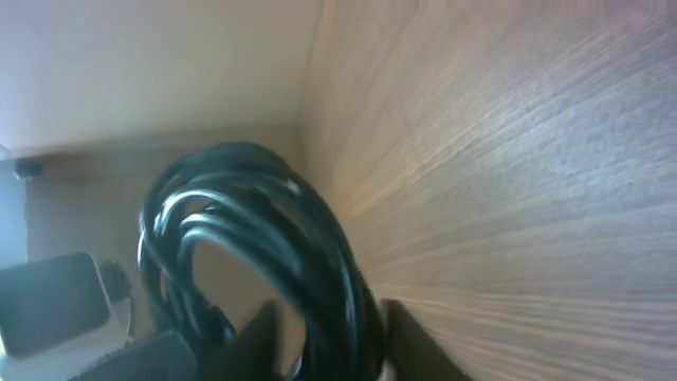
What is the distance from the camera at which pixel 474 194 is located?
0.293 metres

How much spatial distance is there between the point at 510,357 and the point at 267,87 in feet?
2.489

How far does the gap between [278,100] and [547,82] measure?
0.770 metres

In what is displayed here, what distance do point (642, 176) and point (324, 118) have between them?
0.601 metres

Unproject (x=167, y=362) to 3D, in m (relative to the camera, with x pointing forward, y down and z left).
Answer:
(0.112, 0.057, 0.055)

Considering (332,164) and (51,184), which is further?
(51,184)

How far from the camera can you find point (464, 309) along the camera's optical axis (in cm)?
32.9

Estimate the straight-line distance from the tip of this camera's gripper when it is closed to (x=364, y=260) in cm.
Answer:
51.0

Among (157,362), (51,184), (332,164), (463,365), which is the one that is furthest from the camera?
(51,184)

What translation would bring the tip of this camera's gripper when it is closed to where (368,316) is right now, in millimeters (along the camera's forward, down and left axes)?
(-2, -1, -9)

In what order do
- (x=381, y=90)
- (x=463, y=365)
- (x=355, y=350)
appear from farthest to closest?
(x=381, y=90) > (x=463, y=365) > (x=355, y=350)

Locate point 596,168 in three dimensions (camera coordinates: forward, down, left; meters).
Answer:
(0.190, -0.012, -0.146)

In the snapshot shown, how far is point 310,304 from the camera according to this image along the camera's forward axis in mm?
92

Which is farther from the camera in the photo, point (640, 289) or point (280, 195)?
point (640, 289)

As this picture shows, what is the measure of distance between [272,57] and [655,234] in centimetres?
71.8

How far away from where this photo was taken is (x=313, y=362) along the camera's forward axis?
9.2 centimetres

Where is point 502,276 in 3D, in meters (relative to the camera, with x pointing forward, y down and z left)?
(0.273, 0.070, -0.135)

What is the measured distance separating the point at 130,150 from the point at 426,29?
0.928m

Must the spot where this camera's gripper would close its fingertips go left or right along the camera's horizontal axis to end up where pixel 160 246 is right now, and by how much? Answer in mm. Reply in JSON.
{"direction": "left", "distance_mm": 62}

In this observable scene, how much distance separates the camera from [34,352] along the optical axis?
0.150m

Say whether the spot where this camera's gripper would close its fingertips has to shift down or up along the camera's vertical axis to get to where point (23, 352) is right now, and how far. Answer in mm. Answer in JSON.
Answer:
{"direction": "down", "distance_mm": 36}

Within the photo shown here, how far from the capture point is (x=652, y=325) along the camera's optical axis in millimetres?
174

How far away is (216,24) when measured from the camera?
0.633 meters

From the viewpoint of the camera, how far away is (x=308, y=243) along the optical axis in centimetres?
9.6

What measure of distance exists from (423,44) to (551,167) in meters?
0.183

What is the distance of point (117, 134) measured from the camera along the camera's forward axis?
941mm

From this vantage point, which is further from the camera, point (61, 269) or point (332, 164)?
point (332, 164)
